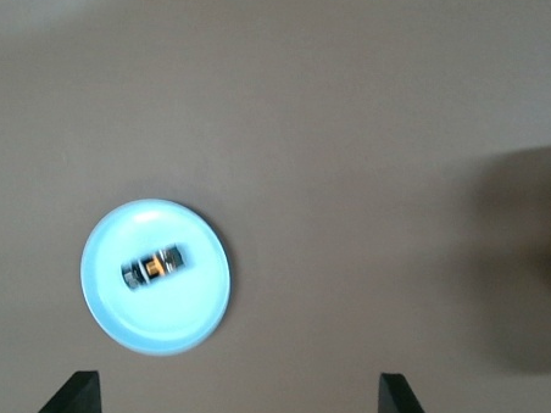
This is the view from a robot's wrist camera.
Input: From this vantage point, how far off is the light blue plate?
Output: About 58.3 cm.
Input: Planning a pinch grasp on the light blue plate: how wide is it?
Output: About 18.3 cm.
